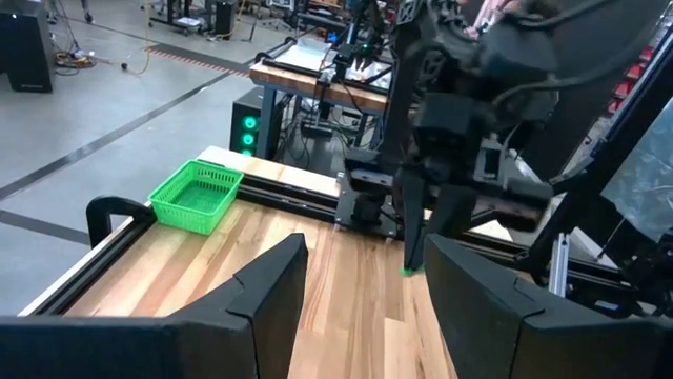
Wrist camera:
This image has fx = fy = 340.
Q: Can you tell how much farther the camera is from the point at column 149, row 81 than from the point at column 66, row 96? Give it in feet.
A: 2.2
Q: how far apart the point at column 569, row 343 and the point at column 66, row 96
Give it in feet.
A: 12.1
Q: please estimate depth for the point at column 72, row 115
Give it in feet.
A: 8.4
